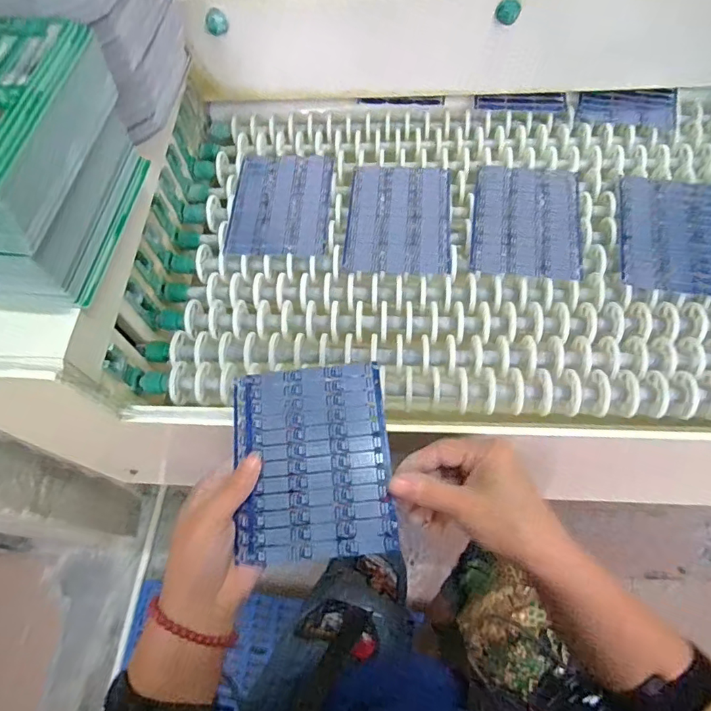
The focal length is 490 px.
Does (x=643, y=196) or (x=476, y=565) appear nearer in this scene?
(x=643, y=196)

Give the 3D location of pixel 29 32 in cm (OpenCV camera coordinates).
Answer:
(-22.5, -22.3, 32.8)

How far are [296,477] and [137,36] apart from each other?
39.0cm

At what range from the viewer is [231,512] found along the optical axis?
13.85 inches

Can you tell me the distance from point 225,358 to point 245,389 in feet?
0.267

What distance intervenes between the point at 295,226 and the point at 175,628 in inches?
14.97

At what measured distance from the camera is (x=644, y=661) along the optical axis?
12.43 inches

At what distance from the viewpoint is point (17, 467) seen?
0.882 m

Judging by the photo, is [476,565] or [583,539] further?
[583,539]

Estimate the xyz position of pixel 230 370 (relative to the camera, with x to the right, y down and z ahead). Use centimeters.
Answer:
(-12.0, 1.4, 46.4)

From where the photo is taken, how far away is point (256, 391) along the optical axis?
0.395 meters

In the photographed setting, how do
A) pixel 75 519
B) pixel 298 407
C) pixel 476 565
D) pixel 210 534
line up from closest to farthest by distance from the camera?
pixel 210 534, pixel 298 407, pixel 476 565, pixel 75 519

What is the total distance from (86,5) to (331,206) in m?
0.268

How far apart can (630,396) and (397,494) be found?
0.245 meters

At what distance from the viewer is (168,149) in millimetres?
528

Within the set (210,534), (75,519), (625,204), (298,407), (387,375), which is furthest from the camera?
(75,519)

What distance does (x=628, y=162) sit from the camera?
1.828 ft

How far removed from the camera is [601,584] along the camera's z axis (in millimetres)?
323

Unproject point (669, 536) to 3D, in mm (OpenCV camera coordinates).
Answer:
(776, 448, 1234)

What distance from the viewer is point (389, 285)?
0.494 m

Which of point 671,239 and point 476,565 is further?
point 476,565

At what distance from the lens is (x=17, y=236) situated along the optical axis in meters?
0.293

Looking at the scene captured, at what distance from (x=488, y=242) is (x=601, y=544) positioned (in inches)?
43.39
